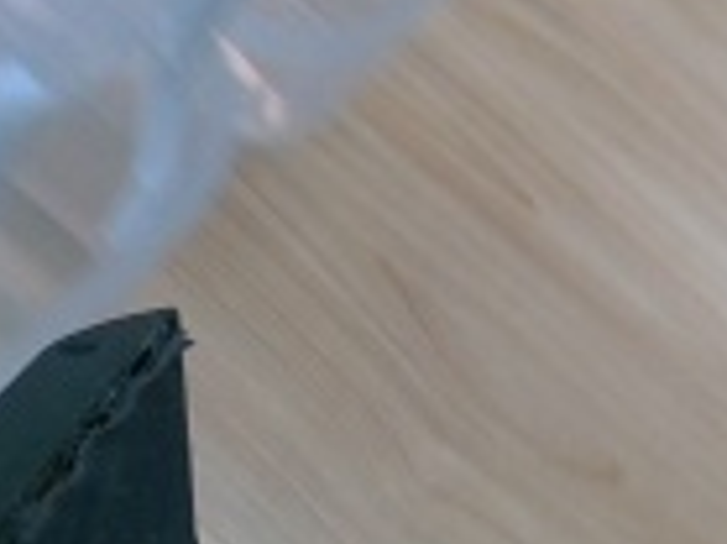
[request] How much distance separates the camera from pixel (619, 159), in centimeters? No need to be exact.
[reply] The distance from the camera to pixel (619, 159) is 40 cm.
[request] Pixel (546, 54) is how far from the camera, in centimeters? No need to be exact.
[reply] The estimated depth of pixel (546, 54) from the camera is 41 cm.
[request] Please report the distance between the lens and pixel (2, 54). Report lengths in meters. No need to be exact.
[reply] Pixel (2, 54) lies at roughly 0.34 m from the camera.
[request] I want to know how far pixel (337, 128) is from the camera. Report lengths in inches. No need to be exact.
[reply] The depth of pixel (337, 128) is 14 in.
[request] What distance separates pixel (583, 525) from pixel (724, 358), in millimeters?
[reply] As the crow flies, pixel (583, 525) to pixel (724, 358) is 89 mm.
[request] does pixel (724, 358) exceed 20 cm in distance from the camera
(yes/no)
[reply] Yes
